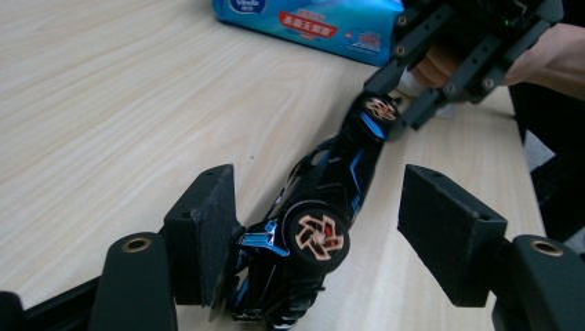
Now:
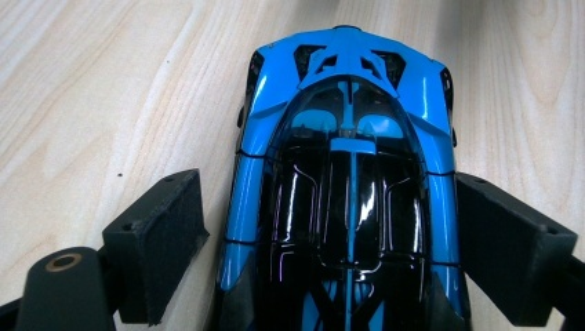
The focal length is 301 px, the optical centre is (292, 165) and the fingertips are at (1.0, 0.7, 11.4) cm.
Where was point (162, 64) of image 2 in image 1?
[275, 113]
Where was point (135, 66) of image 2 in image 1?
[261, 110]
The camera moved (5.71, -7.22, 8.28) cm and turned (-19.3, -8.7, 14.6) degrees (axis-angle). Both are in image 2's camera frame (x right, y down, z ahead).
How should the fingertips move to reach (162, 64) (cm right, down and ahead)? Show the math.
Same point in image 1: (275, 113)
Lens distortion: small
With the camera's turn undone = (275, 113) rotated by (19.3, 8.7, -14.6) degrees = (293, -1)
Parallax in x = 293 - 162 = 131 px
Pixels from centre = 293 - 292 = 1 px
Depth = (focal length * move right - pixels from centre * move ahead) / parallax = (301 * 5.71 - 1 * 8.28) / 131 = (1718.71 - 8.28) / 131 = 1710.43 / 131 = 13.1 cm
Right of the camera = (x - centre x) * depth / focal length = (162 - 292) * 13.1 / 301 = -5.7 cm
Down from the camera = (y - centre y) * depth / focal length = (64 - 165) * 13.1 / 301 = -4.4 cm
From the fingertips = (right, down, depth) - fingertips = (-5.7, -4.4, 13.1) - (1.0, 0.7, 11.4) = (-6.7, -5.1, 1.7) cm
Between the fingers? no
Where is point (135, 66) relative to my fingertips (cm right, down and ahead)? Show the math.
Same point in image 1: (261, 110)
Lens distortion: small
With the camera's turn undone = (261, 110) rotated by (19.3, 8.7, -14.6) degrees = (277, 1)
Parallax in x = 277 - 135 = 142 px
Pixels from centre = 277 - 292 = -15 px
Depth = (focal length * move right - pixels from centre * move ahead) / parallax = (301 * 5.71 - (-15) * 8.28) / 142 = (1718.71 - (-124.2)) / 142 = 1842.91 / 142 = 13.0 cm
Right of the camera = (x - centre x) * depth / focal length = (135 - 292) * 13.0 / 301 = -6.8 cm
Down from the camera = (y - centre y) * depth / focal length = (66 - 165) * 13.0 / 301 = -4.3 cm
From the fingertips = (right, down, depth) - fingertips = (-6.8, -4.3, 13.0) - (1.0, 0.7, 11.4) = (-7.8, -5.0, 1.6) cm
Between the fingers? no
